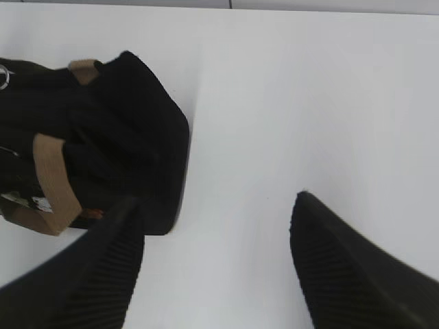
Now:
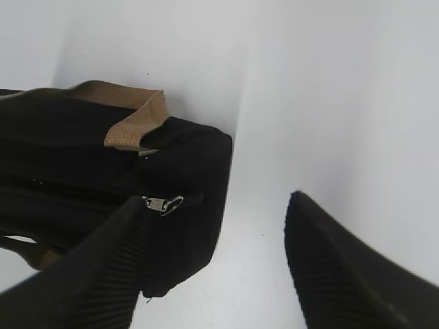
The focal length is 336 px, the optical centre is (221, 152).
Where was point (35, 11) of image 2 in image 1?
[33, 48]
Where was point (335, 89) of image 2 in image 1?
[272, 81]
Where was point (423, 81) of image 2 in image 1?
[342, 69]
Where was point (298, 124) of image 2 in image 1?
[245, 109]
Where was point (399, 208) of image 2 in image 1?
[338, 168]
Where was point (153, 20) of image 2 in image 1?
[126, 46]
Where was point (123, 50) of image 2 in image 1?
hidden
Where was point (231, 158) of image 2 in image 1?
[189, 141]
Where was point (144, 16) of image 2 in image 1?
[119, 44]
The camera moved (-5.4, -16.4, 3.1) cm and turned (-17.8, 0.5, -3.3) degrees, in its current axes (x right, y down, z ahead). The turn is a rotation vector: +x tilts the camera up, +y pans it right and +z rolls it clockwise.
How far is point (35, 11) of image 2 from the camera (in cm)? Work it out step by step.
In image 1: (33, 48)
Lens distortion: small
With the camera's turn undone = (33, 48) rotated by (17.8, -0.5, 3.3) degrees = (7, -98)
Shift in y = -98 − 11 = -109 px
Pixels from centre = -98 − 152 = -250 px
Depth = (focal length × move down − pixels from centre × move ahead) ÷ shift = (336 × (-16.4) − (-250) × 3.1) ÷ (-109) = (-5510.4 − (-775)) ÷ (-109) = -4735.4 ÷ (-109) = 43.4 cm
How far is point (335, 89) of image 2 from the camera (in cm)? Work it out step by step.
In image 1: (272, 81)
Lens distortion: small
With the camera's turn undone = (272, 81) rotated by (17.8, -0.5, 3.3) degrees = (283, -36)
Shift in y = -36 − 89 = -125 px
Pixels from centre = -36 − 152 = -188 px
Depth = (focal length × move down − pixels from centre × move ahead) ÷ shift = (336 × (-16.4) − (-188) × 3.1) ÷ (-125) = (-5510.4 − (-582.8)) ÷ (-125) = -4927.6 ÷ (-125) = 39.4 cm
